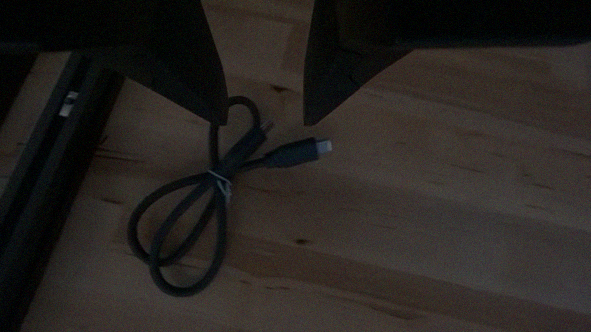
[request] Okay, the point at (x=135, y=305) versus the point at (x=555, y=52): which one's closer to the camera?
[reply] the point at (x=135, y=305)
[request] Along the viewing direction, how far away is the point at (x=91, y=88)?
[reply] 16.1 centimetres
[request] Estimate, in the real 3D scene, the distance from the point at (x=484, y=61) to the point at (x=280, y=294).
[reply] 19.3 centimetres
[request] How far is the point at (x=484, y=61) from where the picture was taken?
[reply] 19.4 centimetres
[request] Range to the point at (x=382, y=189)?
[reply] 17.0 centimetres
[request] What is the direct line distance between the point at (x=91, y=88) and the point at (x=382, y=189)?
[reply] 16.9 centimetres
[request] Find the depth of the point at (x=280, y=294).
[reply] 15.3 centimetres
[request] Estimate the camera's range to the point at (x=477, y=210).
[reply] 16.9 centimetres
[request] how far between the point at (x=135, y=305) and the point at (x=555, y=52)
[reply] 29.7 centimetres
